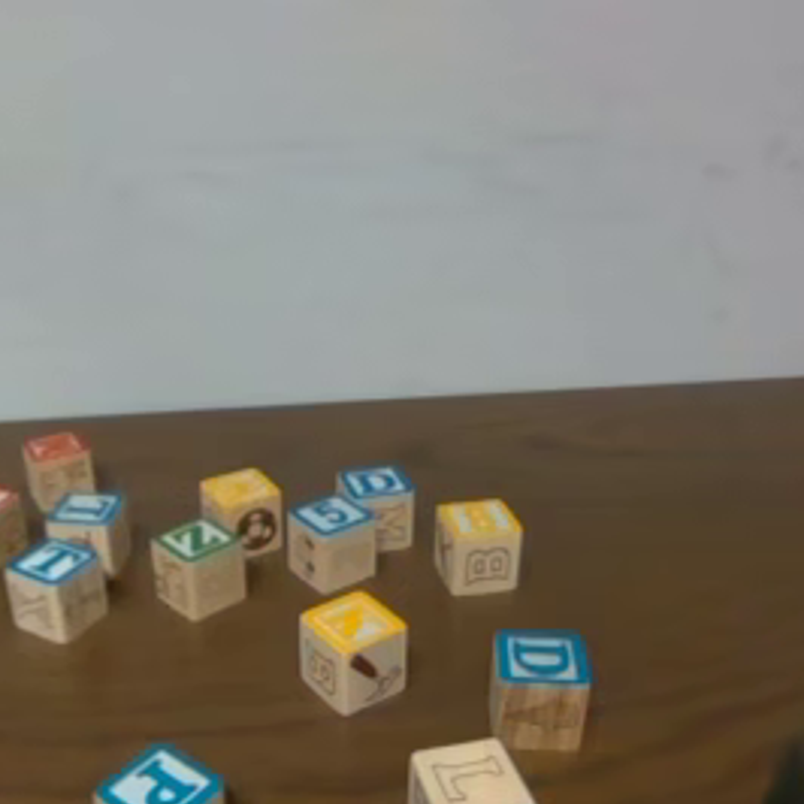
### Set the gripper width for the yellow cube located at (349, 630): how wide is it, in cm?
3.9 centimeters

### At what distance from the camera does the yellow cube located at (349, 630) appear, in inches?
14.3 inches

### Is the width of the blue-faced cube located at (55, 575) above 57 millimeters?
No

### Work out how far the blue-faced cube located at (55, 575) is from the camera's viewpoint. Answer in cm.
40.4 centimeters

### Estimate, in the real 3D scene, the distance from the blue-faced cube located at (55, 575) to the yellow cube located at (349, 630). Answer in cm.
12.5 centimeters

